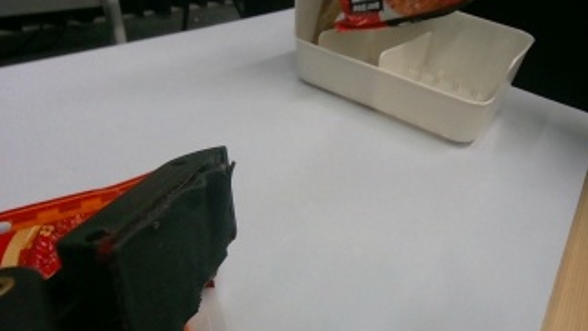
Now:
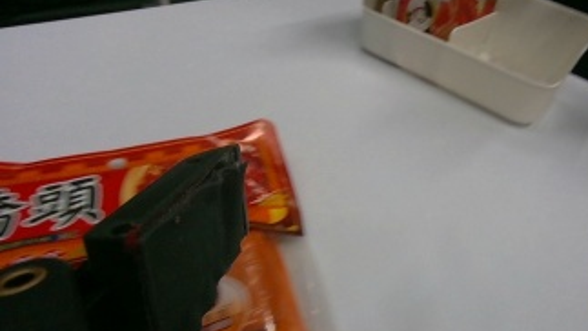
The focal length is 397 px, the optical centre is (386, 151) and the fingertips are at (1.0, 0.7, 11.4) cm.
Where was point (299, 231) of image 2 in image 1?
[210, 283]
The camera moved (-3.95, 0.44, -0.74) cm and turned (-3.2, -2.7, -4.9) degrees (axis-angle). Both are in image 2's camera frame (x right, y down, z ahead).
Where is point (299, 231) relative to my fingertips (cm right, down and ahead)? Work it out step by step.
In image 1: (210, 283)
Lens distortion: small
Corrected for the turn = (210, 283) rotated by (3.2, 2.7, 4.9) degrees = (225, 242)
Shift in x = 225 - 299 = -74 px
Pixels from centre = 225 - 386 = -161 px
Depth = (focal length * move right - pixels from centre * move ahead) / shift = (397 * (-3.95) - (-161) * (-0.74)) / (-74) = (-1568.15 - 119.14) / (-74) = -1687.29 / (-74) = 22.8 cm
Right of the camera = (x - centre x) * depth / focal length = (299 - 386) * 22.8 / 397 = -5.0 cm
Down from the camera = (y - centre y) * depth / focal length = (231 - 151) * 22.8 / 397 = 4.6 cm
From the fingertips = (right, down, depth) - fingertips = (-5.0, 4.6, 22.8) - (1.0, 0.7, 11.4) = (-6.0, 3.9, 11.4) cm
Between the fingers? no
